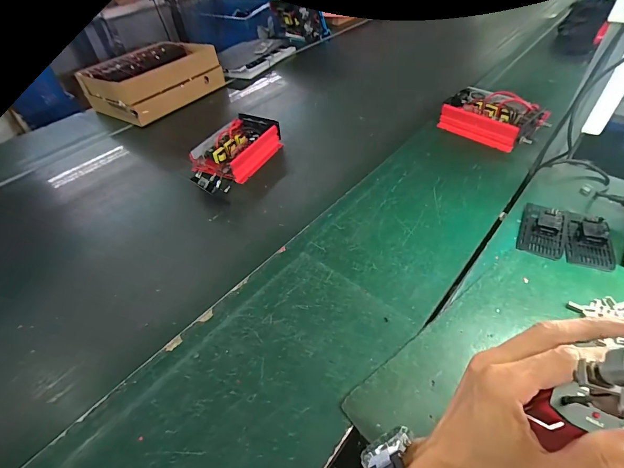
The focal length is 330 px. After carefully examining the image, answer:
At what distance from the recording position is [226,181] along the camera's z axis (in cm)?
77.8

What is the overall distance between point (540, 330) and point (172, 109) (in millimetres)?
1117

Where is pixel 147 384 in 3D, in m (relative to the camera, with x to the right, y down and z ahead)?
(-0.236, 0.216, 0.476)

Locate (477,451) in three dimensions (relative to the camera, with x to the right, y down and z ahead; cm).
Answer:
(11.0, 14.5, 22.0)

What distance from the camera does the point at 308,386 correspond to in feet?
1.498

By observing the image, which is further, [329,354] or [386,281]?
[386,281]

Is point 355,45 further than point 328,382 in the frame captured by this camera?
Yes

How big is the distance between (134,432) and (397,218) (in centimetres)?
54.9

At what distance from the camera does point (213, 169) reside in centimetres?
82.9

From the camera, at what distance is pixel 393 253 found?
2.008 feet

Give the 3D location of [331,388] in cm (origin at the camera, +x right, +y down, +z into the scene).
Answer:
(2.7, 21.0, 45.0)

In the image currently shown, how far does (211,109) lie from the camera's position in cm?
120.0

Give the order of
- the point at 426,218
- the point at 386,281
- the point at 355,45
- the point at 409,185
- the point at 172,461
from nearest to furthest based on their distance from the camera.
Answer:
the point at 172,461 < the point at 386,281 < the point at 426,218 < the point at 409,185 < the point at 355,45

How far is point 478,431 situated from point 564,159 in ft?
2.424

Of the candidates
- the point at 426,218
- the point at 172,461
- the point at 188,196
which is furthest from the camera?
the point at 188,196

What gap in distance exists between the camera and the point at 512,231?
2.048ft

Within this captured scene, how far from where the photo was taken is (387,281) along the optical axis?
569 mm

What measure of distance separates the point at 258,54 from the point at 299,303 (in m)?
1.108

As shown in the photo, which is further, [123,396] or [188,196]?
[188,196]

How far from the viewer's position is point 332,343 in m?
0.493

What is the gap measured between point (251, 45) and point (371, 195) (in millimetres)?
1021

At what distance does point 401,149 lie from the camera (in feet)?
2.744

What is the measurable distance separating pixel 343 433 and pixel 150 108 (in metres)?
0.993
